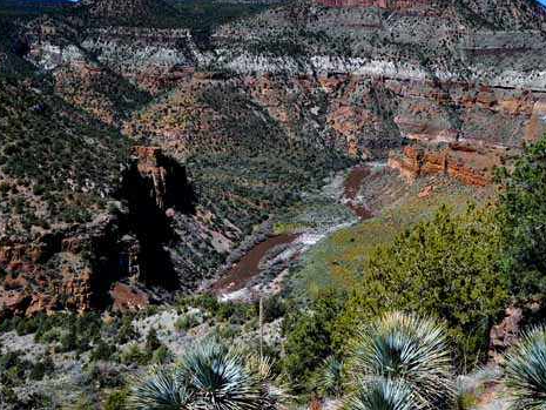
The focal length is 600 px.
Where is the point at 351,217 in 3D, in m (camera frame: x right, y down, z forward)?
(8.29, 1.36, 64.06)

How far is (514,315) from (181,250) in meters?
34.3

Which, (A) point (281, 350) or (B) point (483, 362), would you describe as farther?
(A) point (281, 350)

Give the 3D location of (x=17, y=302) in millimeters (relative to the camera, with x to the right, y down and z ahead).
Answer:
(-12692, 4832, 29730)

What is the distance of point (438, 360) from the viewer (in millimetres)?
10924

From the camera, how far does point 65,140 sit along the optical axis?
40677 mm

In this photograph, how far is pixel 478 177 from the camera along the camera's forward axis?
4971 centimetres

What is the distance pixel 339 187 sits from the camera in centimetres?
7965

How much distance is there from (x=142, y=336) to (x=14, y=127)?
1832 centimetres

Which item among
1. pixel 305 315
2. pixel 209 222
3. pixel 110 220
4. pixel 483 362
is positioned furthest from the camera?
pixel 209 222

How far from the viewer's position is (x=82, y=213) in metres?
34.0

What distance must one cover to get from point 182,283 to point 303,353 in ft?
83.7

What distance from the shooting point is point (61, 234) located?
32.3 metres

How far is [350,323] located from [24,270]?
20797 mm

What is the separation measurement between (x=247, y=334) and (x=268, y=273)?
768 inches

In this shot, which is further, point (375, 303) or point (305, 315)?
point (305, 315)

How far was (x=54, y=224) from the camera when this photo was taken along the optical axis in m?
32.6

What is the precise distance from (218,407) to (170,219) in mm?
41557

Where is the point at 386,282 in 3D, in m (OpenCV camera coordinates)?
(3.09, 2.10, 16.51)

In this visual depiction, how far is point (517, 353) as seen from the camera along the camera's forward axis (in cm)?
1029

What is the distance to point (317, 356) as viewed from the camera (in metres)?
19.9

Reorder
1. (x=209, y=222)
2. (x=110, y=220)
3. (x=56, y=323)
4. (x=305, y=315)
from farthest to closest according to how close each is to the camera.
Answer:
(x=209, y=222) → (x=110, y=220) → (x=56, y=323) → (x=305, y=315)

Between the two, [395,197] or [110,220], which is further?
[395,197]
